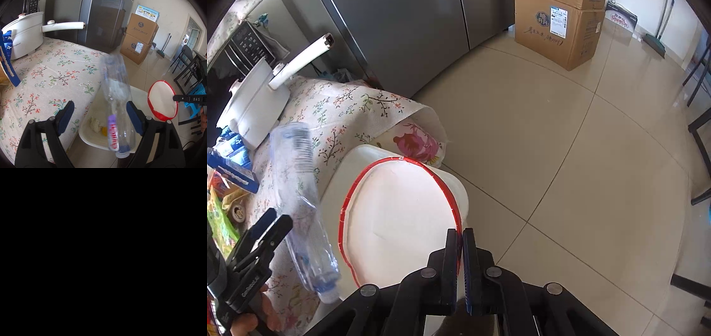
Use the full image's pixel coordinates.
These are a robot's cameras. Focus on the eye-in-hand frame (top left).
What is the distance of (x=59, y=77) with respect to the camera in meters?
0.184

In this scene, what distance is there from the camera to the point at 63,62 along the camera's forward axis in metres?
0.224

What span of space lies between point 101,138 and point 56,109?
0.315m

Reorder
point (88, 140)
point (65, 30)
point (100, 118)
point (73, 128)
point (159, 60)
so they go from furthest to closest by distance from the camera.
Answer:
point (159, 60) → point (65, 30) → point (100, 118) → point (88, 140) → point (73, 128)

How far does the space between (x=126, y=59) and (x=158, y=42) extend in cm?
184.7

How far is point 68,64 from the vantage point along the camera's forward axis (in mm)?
220

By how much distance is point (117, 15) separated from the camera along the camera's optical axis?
21.11 inches

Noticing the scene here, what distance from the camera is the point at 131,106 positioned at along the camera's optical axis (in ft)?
0.313

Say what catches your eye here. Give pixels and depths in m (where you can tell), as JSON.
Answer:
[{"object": "bottle", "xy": [116, 103]}, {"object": "table", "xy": [51, 77], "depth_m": 0.178}, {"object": "crumpled wad", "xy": [95, 124], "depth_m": 0.363}, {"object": "bin", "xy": [136, 90], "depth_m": 0.273}]

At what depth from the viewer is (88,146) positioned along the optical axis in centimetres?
30.6

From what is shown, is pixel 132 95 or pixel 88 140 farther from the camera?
pixel 132 95

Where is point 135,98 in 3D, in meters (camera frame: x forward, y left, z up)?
(0.295, -0.146, -0.070)

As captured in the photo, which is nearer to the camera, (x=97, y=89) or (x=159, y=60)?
(x=97, y=89)

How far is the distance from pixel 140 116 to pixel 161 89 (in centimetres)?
16.8

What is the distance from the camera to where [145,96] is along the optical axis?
27.3cm

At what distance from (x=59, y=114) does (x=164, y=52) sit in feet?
9.069

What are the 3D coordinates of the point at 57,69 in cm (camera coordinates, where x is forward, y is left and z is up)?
(19.9, 12.1, 3.3)

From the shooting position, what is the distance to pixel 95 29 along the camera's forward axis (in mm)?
431
